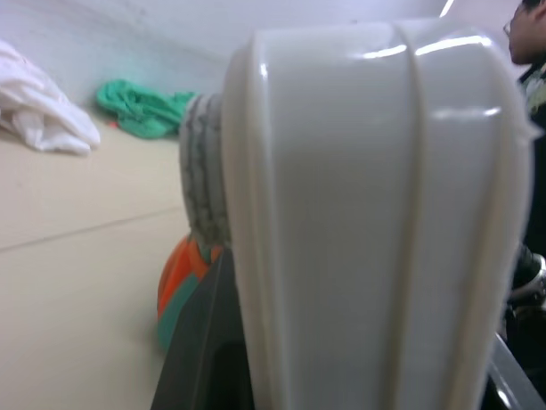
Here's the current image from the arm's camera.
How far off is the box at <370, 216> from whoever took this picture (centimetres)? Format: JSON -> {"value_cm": 5.0}
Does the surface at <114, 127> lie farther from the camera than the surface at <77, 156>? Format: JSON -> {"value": true}
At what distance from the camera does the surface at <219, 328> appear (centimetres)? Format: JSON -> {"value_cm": 6.2}
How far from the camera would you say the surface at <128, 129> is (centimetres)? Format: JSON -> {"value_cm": 70.2}
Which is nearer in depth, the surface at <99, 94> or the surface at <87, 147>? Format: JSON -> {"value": "surface at <87, 147>"}
